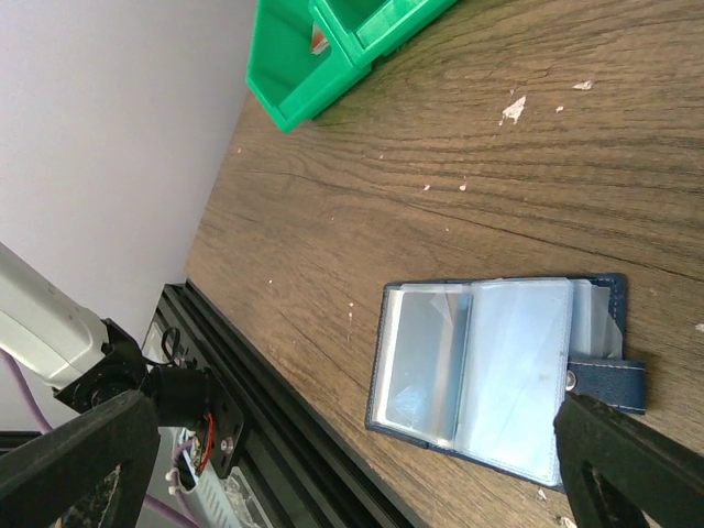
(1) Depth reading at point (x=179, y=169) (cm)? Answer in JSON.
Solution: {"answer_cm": 70}
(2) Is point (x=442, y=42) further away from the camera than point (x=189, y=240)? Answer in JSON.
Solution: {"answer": false}
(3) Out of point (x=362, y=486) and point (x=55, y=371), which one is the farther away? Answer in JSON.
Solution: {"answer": "point (x=55, y=371)"}
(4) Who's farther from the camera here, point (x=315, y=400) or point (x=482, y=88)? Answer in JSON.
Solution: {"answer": "point (x=315, y=400)"}
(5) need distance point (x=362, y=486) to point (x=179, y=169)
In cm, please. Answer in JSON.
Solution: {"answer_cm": 59}
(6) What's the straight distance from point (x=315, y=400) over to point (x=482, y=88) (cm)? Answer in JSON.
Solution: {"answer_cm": 27}
